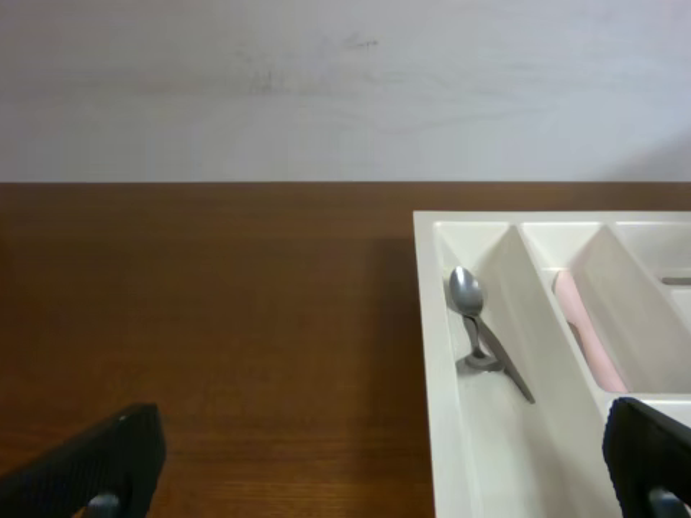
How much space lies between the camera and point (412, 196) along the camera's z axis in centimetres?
57.3

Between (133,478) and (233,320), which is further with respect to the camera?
(233,320)

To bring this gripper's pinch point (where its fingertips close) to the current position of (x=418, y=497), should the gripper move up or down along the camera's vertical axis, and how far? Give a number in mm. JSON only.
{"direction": "down", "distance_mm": 96}

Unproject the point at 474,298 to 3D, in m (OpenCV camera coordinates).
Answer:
(0.106, 0.032, 0.374)

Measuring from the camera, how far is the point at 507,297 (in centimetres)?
38.2

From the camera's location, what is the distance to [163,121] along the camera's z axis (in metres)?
0.603

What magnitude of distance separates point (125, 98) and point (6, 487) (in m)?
0.615

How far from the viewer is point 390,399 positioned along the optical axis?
30.9 cm

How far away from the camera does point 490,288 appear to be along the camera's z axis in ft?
1.322

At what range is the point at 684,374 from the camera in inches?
10.86

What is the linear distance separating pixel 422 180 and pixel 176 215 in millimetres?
305

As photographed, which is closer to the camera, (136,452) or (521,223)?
(136,452)

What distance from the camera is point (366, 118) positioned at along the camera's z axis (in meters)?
0.573

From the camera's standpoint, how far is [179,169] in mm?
634

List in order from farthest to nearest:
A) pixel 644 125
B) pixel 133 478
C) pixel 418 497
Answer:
pixel 644 125, pixel 418 497, pixel 133 478

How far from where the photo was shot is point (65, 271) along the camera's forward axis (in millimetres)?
473

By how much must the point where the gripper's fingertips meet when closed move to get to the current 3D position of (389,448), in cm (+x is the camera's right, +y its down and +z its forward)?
(1.9, 8.0, 18.4)

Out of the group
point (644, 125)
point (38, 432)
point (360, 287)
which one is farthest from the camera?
point (644, 125)

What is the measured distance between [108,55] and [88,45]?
2.3 centimetres

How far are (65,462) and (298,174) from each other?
565 mm

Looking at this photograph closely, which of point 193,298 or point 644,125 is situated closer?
point 193,298

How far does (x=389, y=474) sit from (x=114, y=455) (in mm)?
212

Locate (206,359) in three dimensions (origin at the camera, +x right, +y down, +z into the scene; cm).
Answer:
(-10.2, 7.4, 35.5)

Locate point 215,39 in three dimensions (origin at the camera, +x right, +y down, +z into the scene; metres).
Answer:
(-0.147, -0.250, 0.546)

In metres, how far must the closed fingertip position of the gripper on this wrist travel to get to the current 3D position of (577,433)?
0.211

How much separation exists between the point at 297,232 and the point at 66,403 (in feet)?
0.850

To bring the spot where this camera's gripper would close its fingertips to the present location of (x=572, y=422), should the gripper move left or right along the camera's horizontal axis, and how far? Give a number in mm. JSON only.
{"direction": "right", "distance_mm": 125}
